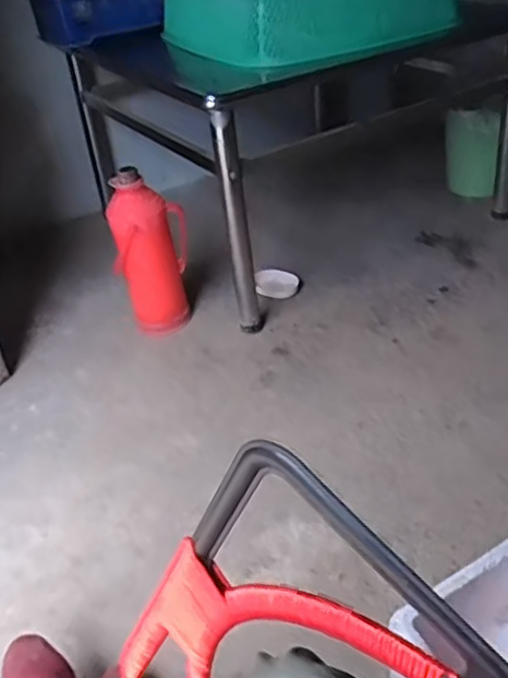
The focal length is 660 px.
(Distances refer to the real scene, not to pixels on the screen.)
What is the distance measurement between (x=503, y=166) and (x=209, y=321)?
36.70 inches

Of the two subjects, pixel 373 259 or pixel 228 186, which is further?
pixel 373 259

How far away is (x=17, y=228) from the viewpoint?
6.692 feet

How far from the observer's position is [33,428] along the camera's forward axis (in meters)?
1.327

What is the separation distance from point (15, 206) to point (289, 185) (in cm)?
84.8

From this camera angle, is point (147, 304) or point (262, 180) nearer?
point (147, 304)

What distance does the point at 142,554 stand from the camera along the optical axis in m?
1.050

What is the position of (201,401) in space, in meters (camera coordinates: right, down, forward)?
(-0.109, 0.128, 1.358)

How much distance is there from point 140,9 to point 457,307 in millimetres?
1140

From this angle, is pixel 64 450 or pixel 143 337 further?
pixel 143 337

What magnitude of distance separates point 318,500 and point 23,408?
122.2 centimetres

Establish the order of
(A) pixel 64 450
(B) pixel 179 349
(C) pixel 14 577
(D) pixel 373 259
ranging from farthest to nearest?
(D) pixel 373 259 > (B) pixel 179 349 > (A) pixel 64 450 > (C) pixel 14 577

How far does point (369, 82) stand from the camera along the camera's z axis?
1903mm

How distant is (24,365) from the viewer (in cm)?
152.0

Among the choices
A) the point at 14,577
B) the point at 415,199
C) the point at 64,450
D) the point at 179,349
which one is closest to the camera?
the point at 14,577

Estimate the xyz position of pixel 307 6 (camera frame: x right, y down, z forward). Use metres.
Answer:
(0.115, -0.707, 1.372)

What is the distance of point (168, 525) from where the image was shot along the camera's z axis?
42.11 inches

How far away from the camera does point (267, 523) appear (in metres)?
1.060

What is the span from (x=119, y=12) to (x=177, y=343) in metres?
0.921

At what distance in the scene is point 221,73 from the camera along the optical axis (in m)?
1.443

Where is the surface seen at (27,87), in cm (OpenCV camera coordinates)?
(-65.7, -72.9, 190.3)

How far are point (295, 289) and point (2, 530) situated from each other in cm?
88.9

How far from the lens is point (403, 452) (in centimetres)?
115.8
